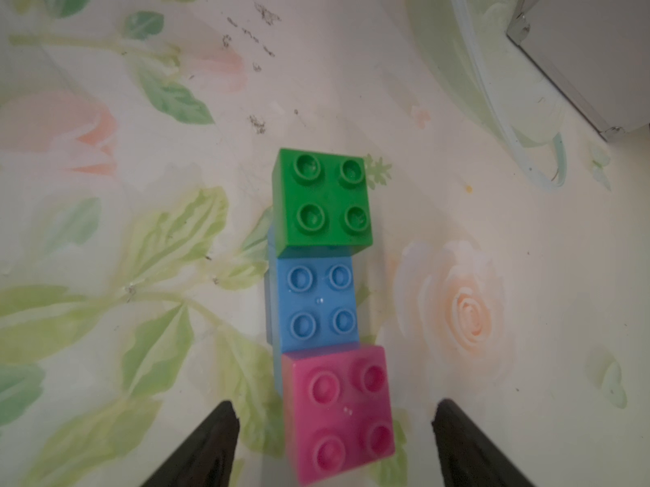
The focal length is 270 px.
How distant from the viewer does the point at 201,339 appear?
0.128 meters

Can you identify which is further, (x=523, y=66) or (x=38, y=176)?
(x=523, y=66)

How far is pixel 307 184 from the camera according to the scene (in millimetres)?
99

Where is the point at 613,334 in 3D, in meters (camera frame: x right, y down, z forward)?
(0.255, 0.074, 0.227)

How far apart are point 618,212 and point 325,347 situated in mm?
353

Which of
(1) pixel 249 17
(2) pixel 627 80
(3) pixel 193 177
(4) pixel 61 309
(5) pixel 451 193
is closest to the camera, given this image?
(4) pixel 61 309

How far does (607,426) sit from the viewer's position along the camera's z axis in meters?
0.202

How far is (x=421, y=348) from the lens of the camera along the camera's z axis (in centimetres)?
16.3

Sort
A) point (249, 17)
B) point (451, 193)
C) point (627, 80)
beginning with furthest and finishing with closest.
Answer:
point (627, 80) → point (451, 193) → point (249, 17)

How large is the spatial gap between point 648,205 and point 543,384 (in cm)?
26.3

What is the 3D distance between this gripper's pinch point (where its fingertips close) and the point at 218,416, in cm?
3.8

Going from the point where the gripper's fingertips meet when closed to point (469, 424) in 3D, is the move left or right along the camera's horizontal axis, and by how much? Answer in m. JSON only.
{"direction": "right", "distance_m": 0.037}

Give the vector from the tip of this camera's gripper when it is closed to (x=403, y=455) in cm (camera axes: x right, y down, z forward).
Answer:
(3.9, 5.5, 5.2)

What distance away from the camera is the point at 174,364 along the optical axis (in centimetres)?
12.2

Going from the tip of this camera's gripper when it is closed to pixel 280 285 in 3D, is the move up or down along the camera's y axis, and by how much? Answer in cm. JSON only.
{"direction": "up", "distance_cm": 3.8}

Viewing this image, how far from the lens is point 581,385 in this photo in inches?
7.95

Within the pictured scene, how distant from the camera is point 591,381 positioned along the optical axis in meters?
0.206

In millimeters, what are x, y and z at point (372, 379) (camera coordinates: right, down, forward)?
(16, 43, 91)

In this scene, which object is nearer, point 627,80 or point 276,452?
point 276,452

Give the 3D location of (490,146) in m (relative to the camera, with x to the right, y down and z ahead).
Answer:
(0.139, -0.075, 0.225)

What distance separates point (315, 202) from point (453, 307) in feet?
0.429

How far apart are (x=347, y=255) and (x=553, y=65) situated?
12.35 inches

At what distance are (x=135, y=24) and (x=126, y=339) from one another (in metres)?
0.149

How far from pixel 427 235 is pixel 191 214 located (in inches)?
5.66

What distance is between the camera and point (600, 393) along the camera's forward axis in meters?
0.207

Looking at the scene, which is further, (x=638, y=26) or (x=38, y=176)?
(x=638, y=26)

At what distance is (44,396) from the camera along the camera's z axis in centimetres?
10.7
